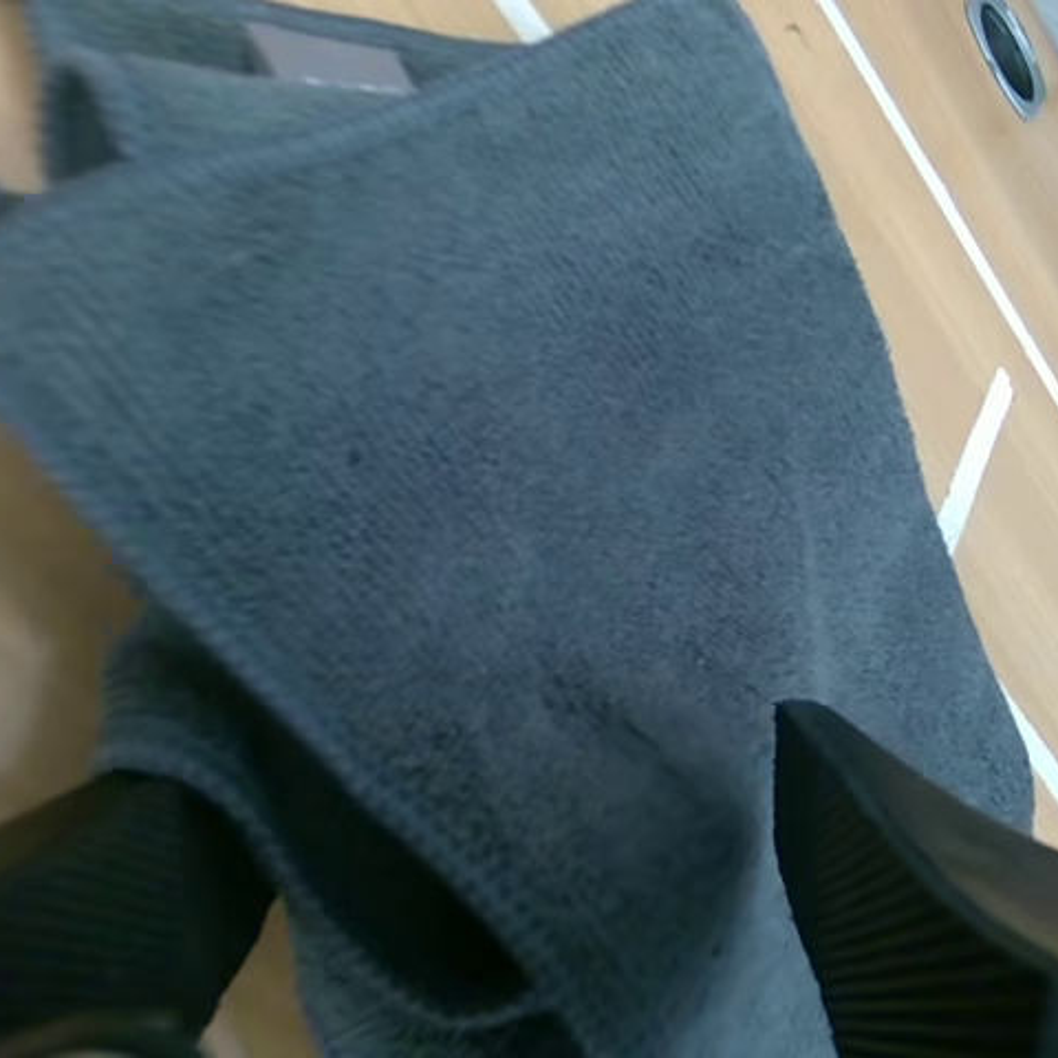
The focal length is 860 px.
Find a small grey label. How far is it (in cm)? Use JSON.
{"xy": [344, 67], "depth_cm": 14.6}
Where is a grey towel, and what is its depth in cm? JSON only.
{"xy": [470, 406], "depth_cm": 11.3}
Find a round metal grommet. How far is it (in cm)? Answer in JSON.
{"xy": [1006, 45], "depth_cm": 42.2}
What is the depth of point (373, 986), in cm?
9.6
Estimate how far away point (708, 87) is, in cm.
14.9
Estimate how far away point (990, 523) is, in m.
0.281
